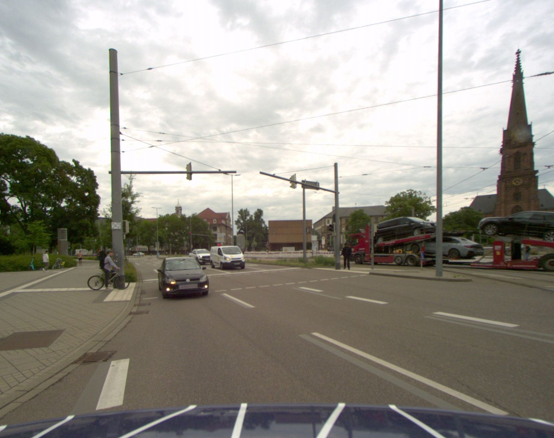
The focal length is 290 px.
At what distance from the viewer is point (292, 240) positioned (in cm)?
6130

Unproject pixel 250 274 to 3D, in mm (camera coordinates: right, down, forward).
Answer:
(-1859, 3740, 18837)

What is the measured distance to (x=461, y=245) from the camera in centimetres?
2101

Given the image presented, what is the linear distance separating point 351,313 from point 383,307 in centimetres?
121

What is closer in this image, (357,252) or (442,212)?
(442,212)

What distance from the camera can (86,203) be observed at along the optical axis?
4317 cm

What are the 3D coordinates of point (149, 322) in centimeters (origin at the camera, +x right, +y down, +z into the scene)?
(-329, 263, 681)

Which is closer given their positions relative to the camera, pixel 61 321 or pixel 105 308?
pixel 61 321

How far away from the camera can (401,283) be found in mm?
13249

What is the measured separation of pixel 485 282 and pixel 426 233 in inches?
405

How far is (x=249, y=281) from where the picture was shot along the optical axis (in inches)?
598

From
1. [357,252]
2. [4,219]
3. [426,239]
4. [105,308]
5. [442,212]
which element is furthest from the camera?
[4,219]

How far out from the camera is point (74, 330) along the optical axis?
584cm

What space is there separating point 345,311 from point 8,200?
5648cm

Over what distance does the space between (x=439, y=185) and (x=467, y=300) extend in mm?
6235

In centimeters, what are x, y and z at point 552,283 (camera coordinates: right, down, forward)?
(1086, 267, 1261)

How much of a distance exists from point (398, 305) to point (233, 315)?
4.74 metres

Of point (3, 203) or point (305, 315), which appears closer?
point (305, 315)

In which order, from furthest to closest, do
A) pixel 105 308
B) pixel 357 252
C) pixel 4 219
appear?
pixel 4 219, pixel 357 252, pixel 105 308

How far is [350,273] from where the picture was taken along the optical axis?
1769cm

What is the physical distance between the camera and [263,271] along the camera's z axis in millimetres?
20959

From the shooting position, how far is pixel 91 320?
6.82 m

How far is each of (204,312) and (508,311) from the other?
302 inches
